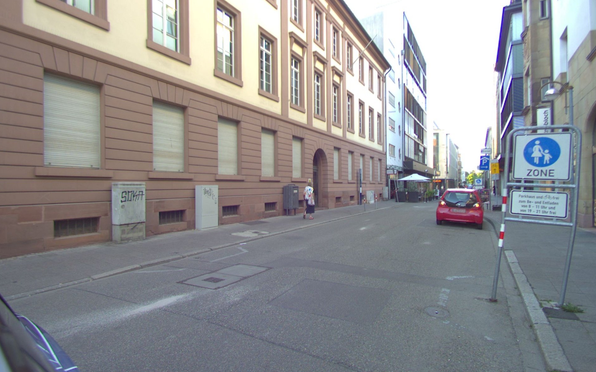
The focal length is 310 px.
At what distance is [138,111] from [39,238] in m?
3.95

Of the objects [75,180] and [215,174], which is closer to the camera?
[75,180]

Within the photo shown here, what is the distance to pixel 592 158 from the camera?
12.2 ft

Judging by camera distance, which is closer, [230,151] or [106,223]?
[106,223]

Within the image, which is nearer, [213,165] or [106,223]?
[106,223]

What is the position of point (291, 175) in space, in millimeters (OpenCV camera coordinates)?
(-359, -536, 16039)

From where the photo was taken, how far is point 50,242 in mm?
6909

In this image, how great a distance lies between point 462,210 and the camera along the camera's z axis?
38.9ft

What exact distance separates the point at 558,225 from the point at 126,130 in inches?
551

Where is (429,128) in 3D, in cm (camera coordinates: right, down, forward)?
(2565, -1094, 6143)

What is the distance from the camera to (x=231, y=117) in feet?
40.0

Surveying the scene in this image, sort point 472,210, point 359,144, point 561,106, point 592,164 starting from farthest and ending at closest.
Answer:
point 359,144 → point 561,106 → point 472,210 → point 592,164

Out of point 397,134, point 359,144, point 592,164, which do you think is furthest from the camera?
point 397,134

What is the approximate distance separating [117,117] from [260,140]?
6.35 m

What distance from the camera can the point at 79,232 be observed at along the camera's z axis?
25.0ft

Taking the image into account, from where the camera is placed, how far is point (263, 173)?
47.1 feet

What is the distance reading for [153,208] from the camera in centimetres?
911

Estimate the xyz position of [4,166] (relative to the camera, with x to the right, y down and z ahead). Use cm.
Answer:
(-595, -39, 630)

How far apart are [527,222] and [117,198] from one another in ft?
45.4

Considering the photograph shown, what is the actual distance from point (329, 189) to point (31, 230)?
1579cm

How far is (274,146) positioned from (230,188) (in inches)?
154

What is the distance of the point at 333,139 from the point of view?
21.1 m

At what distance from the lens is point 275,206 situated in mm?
14922
